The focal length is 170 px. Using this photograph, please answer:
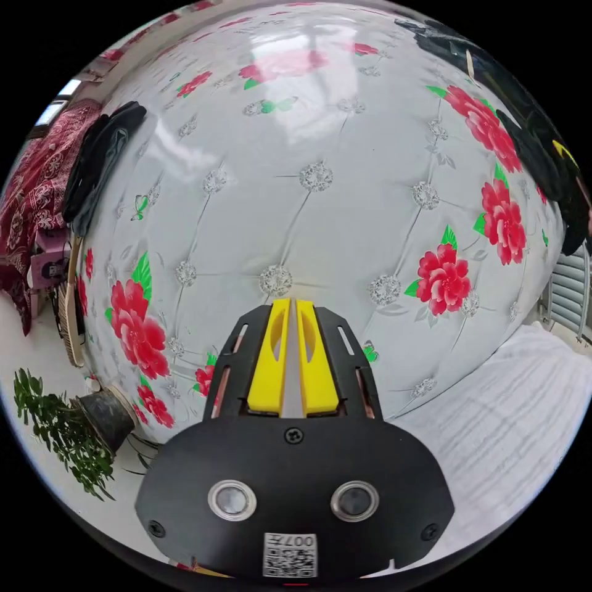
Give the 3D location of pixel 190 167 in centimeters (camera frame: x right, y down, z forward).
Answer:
(-14.8, -18.4, 16.9)

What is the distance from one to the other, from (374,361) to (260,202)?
0.731 ft

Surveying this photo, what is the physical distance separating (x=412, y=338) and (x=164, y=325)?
1.144 ft

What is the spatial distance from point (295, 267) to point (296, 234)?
0.117 feet

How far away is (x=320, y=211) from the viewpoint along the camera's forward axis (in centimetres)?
16.5

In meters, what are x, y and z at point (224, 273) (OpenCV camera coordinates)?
(-0.087, -0.032, 0.193)

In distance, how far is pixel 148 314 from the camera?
226mm

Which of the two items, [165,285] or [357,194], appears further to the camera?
[165,285]

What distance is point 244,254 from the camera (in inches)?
7.28

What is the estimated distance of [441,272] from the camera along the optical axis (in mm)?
157

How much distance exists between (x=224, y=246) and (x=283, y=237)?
7.1 cm

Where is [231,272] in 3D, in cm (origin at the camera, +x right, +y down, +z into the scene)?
(-7.7, -3.3, 19.1)

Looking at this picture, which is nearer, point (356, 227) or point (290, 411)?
point (356, 227)

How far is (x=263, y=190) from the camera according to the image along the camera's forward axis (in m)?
0.167

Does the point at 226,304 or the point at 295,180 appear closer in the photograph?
the point at 295,180

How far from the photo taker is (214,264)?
7.56 inches

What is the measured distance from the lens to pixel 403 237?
158 mm

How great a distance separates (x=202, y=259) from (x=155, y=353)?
0.700 ft

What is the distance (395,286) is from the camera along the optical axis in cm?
16.9

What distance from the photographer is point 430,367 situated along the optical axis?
0.580ft

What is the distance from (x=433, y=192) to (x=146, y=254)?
40.3 centimetres
